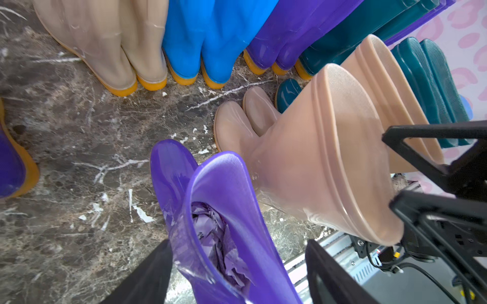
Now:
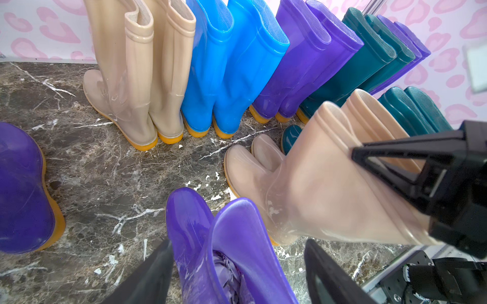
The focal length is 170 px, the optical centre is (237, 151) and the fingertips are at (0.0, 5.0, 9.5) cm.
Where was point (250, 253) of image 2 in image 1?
[235, 208]
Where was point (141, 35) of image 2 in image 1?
out of view
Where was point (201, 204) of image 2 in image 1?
[187, 158]
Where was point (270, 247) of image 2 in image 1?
[255, 205]
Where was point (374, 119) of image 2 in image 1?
[383, 72]
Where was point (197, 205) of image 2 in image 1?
[184, 158]
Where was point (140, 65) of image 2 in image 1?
out of view
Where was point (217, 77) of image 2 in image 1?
[205, 7]
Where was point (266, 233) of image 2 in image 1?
[252, 191]
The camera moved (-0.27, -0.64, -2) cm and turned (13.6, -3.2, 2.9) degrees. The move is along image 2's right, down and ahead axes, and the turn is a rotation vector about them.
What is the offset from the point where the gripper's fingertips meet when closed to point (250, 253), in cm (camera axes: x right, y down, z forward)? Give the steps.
In image 1: (235, 208)
Lens distortion: small
Corrected for the turn = (235, 208) rotated by (-13.6, 3.2, -2.9) degrees = (249, 258)
Shift in y = 258 − 253 = 5 px, too small to triangulate
Depth ≈ 14.0 cm
Right of the camera ≈ 1.1 cm
Down from the camera ≈ 7.9 cm
From the fingertips = (right, down, depth) − fingertips = (1.1, 7.9, 14.0) − (0.0, 5.0, 9.5) = (1.1, 2.9, 4.5) cm
Is that point where the fingertips would close? no
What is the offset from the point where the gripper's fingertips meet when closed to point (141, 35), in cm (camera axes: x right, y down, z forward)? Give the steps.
In image 1: out of view, so can't triangulate
Depth ≈ 18.8 cm
Right of the camera ≈ -10.6 cm
Down from the camera ≈ -12.1 cm
From the fingertips = (right, down, depth) − fingertips = (-10.6, -12.1, 18.8) − (0.0, 5.0, 9.5) = (-10.6, -17.1, 9.3) cm
Is that point where the fingertips would close? no
